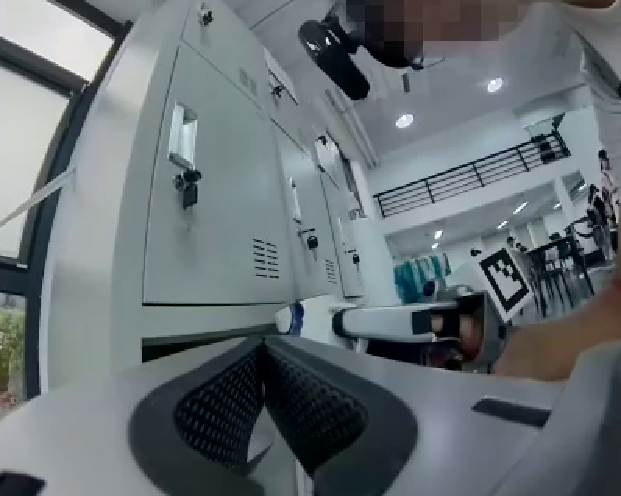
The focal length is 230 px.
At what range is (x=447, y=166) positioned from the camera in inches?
241.22

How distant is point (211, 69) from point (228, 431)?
0.51 m

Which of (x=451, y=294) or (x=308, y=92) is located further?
(x=308, y=92)

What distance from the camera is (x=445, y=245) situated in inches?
267.40

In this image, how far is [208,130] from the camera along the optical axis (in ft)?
1.00

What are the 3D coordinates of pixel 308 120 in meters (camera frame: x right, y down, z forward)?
(0.006, -0.501, 0.859)

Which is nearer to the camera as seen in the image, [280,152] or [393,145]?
[280,152]

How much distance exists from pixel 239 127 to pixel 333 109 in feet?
16.59

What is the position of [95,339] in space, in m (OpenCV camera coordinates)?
(-0.186, 0.090, 0.153)

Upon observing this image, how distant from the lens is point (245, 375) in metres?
0.09

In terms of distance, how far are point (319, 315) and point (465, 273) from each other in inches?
5.78

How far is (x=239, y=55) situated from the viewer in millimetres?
469

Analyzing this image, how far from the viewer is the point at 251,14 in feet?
3.94

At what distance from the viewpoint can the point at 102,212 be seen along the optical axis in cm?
19.3

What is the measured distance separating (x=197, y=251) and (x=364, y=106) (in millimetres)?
5865

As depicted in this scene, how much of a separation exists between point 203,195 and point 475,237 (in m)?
8.01

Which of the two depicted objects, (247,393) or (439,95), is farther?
(439,95)

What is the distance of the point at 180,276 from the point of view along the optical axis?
21.9 centimetres

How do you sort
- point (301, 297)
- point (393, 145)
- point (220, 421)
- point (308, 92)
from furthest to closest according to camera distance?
point (393, 145) → point (308, 92) → point (301, 297) → point (220, 421)

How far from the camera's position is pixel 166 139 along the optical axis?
227 millimetres

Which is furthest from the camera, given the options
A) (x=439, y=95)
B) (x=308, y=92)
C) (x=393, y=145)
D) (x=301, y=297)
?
(x=393, y=145)

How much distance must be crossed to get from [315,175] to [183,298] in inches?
23.70

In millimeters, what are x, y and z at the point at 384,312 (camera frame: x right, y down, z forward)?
(62, 54, 196)
